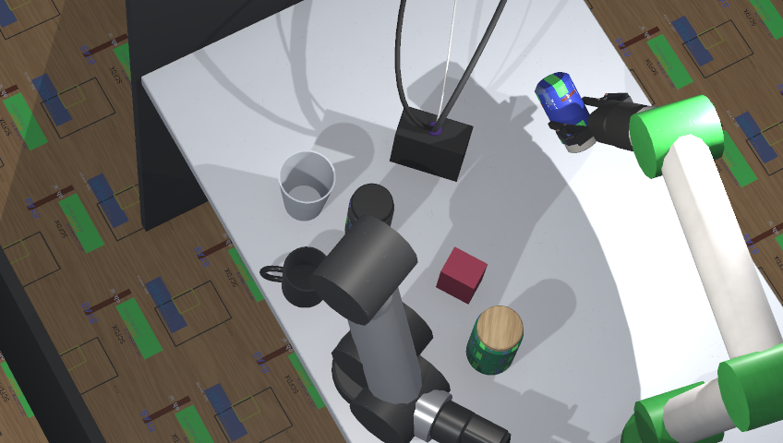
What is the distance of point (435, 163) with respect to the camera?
355.7 cm

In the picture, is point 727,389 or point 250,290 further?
point 250,290

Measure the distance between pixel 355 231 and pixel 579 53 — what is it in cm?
76.0

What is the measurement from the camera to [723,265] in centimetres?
297.1

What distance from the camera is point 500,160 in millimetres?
3622

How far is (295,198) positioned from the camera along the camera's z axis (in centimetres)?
356.3

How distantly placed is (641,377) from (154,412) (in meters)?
1.086

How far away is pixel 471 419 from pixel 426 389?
0.085 m

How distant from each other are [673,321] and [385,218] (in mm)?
513

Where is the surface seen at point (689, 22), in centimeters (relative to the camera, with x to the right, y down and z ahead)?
(62.5, -41.7, 455.8)

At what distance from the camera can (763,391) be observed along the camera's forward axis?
2834mm

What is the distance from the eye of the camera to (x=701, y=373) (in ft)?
11.539

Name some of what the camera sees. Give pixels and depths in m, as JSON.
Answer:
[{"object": "cup", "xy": [306, 184], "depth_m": 3.568}, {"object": "mug", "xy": [297, 276], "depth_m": 3.515}]

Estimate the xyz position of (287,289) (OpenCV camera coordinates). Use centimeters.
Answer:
(-16.5, 10.8, 345.8)

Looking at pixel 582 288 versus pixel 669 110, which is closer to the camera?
pixel 669 110

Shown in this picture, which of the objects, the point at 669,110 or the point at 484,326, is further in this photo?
the point at 484,326

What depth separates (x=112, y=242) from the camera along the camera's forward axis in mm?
4279

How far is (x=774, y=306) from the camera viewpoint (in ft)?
11.708
